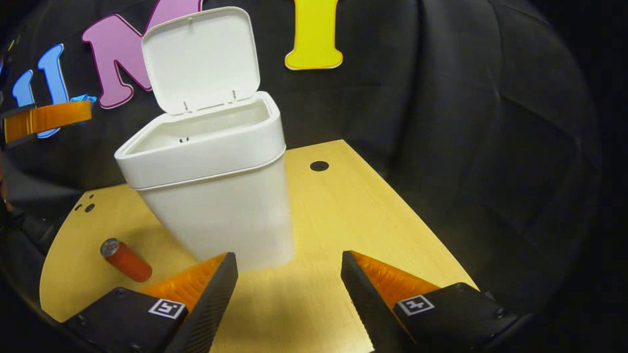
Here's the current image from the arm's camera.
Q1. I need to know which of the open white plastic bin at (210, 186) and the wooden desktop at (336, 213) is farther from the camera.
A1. The wooden desktop, it's more distant.

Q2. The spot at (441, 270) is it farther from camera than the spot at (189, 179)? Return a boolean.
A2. true

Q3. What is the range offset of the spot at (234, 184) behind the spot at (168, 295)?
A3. 5.6 inches, approximately.

